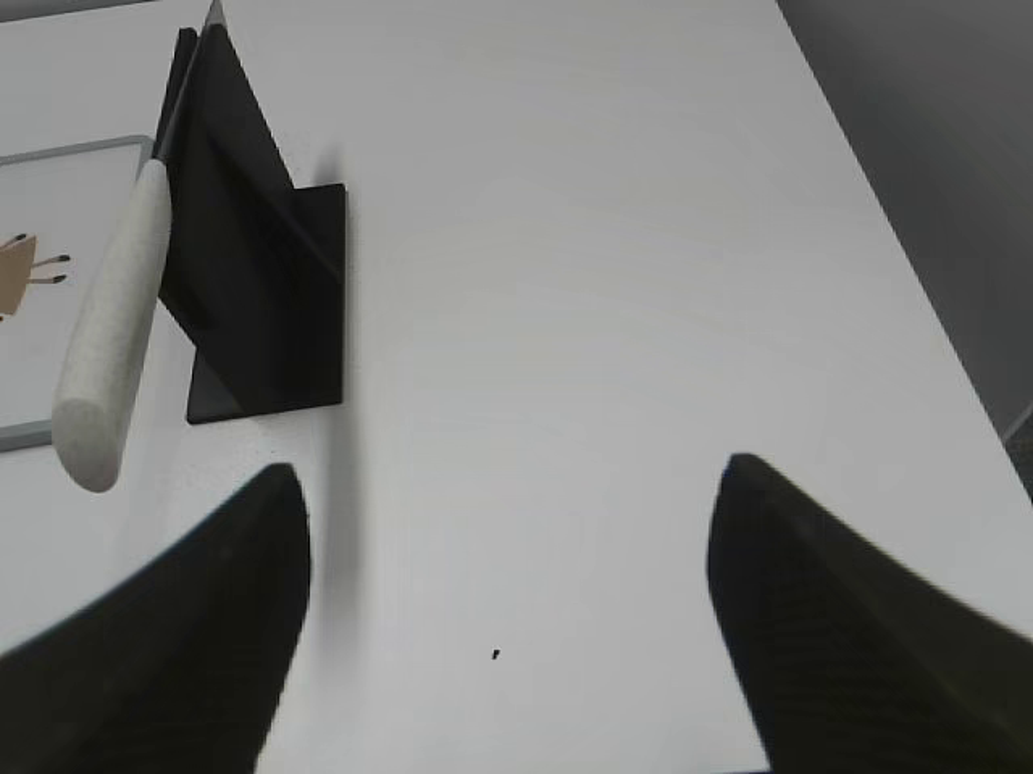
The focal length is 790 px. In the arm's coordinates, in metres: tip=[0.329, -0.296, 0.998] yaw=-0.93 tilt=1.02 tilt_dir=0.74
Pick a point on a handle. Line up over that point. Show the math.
Handle: pixel (94, 399)
Where the gripper would land: (593, 743)
Error right in the picture ≈ -0.133 m
Error up in the picture ≈ 0.077 m
Picture right, in the arm's axes = (cos(yaw), sin(yaw)) = (cos(-0.93), sin(-0.93)) = (0.598, -0.802)
Picture up, in the arm's axes = (-sin(yaw), cos(yaw)) = (0.802, 0.598)
Move = error right × picture right + error up × picture up = -0.133 × (0.598, -0.802) + 0.077 × (0.802, 0.598) = (-0.018, 0.153) m
Goal = tip + move = (0.329, -0.296) + (-0.018, 0.153) = (0.311, -0.143) m
Distance to move = √((-0.018)² + 0.153²) = 0.154 m
Lined up before the move (within 0.02 m)? 0.154 ≥ 0.02, so no
